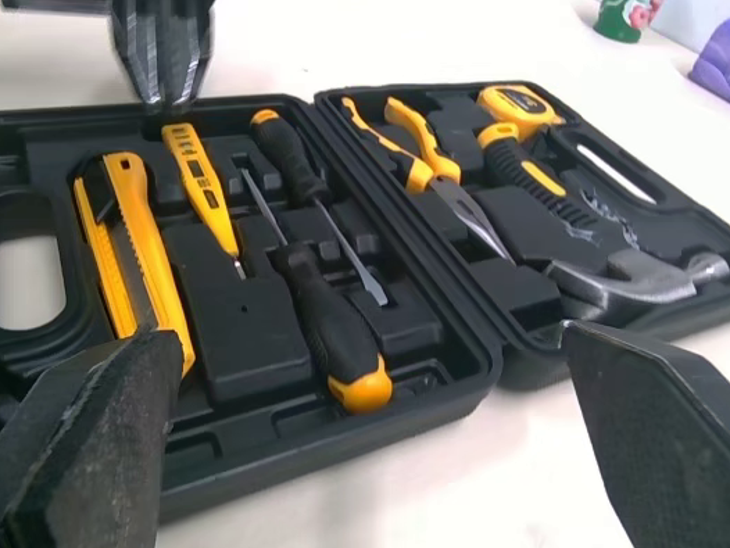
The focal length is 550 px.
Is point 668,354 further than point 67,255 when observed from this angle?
No

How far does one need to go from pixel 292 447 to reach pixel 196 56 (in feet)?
0.574

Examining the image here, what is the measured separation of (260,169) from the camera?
278 mm

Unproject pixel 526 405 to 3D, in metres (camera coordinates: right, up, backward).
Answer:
(0.064, -0.053, -0.220)

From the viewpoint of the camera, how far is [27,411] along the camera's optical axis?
61 mm

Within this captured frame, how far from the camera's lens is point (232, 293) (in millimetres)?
215

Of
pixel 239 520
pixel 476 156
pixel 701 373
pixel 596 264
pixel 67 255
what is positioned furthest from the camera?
pixel 476 156

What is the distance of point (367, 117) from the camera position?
13.63 inches

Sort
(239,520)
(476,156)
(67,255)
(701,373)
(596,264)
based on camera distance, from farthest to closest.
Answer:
1. (476,156)
2. (596,264)
3. (67,255)
4. (239,520)
5. (701,373)

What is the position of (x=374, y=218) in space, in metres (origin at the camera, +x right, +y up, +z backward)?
(0.003, 0.026, -0.261)

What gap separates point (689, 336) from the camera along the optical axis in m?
0.269

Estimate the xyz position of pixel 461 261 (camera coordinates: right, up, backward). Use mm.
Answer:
(41, 5, -242)

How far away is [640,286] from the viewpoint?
0.844 feet

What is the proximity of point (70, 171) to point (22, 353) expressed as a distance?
10.8 cm

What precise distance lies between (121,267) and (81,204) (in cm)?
4.3

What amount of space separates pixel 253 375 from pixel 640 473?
0.454 ft

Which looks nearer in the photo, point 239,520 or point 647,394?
point 647,394

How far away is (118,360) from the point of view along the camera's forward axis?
7.3 cm

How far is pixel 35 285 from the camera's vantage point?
0.719 ft

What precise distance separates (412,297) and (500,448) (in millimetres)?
69

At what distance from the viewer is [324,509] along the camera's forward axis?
0.575ft

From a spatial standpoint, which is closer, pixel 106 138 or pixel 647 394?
pixel 647 394

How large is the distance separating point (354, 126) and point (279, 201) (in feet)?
0.238
